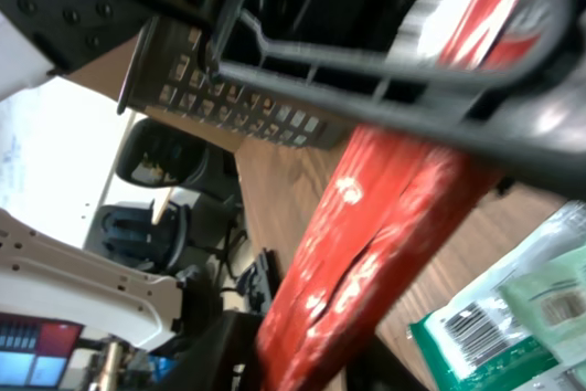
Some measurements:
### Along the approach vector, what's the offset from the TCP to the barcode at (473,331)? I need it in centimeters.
11.8 centimeters

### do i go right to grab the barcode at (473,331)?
yes

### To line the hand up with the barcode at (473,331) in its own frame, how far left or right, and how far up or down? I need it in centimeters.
12.9 centimeters to the right, 12.0 centimeters down

